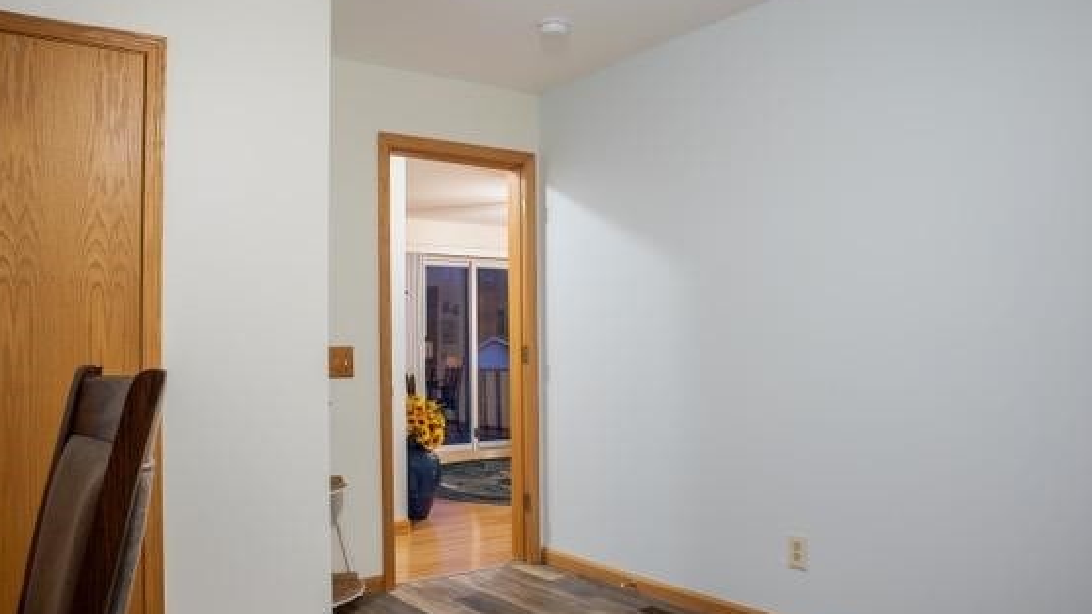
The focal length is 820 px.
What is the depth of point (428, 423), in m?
5.422
